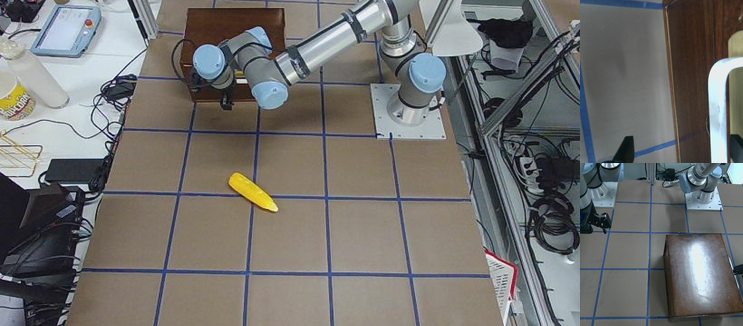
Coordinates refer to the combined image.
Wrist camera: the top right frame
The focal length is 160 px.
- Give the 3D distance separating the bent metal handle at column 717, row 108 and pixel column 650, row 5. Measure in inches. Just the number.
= 7.7
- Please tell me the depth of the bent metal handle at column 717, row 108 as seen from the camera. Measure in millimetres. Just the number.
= 122
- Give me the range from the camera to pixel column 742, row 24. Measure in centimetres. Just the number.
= 12.6
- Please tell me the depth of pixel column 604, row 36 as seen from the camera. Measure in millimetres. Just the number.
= 226
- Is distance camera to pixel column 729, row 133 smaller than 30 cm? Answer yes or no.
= Yes.
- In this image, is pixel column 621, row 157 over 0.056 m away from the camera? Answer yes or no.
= Yes.
